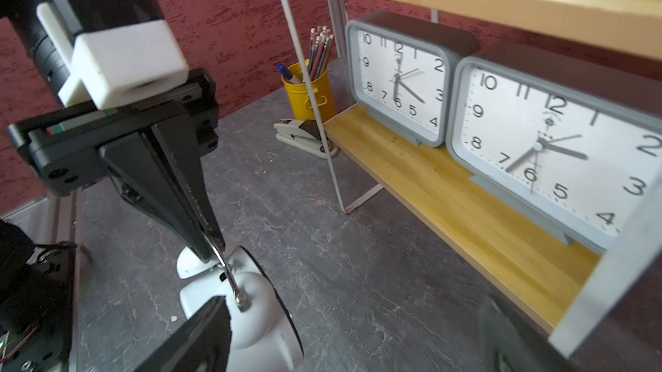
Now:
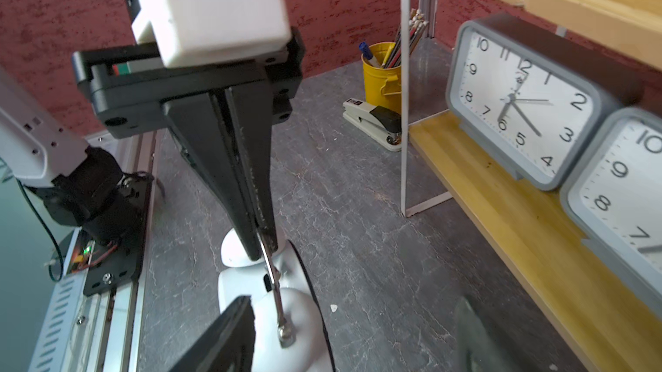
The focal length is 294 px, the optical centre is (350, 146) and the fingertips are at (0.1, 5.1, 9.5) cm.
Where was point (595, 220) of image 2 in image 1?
[476, 158]
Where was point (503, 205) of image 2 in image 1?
[409, 168]
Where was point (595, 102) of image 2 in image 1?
[445, 61]
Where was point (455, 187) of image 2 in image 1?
[372, 168]
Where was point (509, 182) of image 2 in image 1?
[412, 149]
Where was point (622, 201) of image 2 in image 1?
[486, 135]
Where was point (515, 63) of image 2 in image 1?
[392, 47]
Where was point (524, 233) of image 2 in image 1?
[428, 187]
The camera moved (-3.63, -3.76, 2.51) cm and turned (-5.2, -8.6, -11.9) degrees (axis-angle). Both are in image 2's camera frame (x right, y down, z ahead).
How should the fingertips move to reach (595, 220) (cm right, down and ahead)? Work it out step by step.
Same point in image 1: (476, 158)
Lens distortion: small
Without the rotation = (476, 158) rotated by (5.2, 8.6, 11.9) degrees = (528, 164)
Parallax in x = 528 - 595 = -67 px
Pixels from centre = 528 - 350 = 178 px
Depth = (focal length * move right - pixels from centre * move ahead) / parallax = (294 * (-3.63) - 178 * 2.51) / (-67) = (-1067.22 - 446.78) / (-67) = -1514 / (-67) = 22.6 cm
Right of the camera ≈ 18.9 cm
Down from the camera ≈ 5.4 cm
Offset = (right, down, depth) - fingertips = (18.9, 5.4, 22.6) - (0.1, 5.1, 9.5) = (18.8, 0.3, 13.1) cm
Between the fingers? no
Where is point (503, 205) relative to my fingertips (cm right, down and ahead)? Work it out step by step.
Same point in image 1: (409, 168)
Lens distortion: small
Without the rotation = (409, 168) rotated by (5.2, 8.6, 11.9) degrees = (453, 159)
Parallax in x = 453 - 503 = -50 px
Pixels from centre = 453 - 350 = 103 px
Depth = (focal length * move right - pixels from centre * move ahead) / parallax = (294 * (-3.63) - 103 * 2.51) / (-50) = (-1067.22 - 258.53) / (-50) = -1325.75 / (-50) = 26.5 cm
Right of the camera ≈ 13.8 cm
Down from the camera ≈ 5.0 cm
Offset = (right, down, depth) - fingertips = (13.8, 5.0, 26.5) - (0.1, 5.1, 9.5) = (13.7, -0.1, 17.0) cm
Between the fingers? no
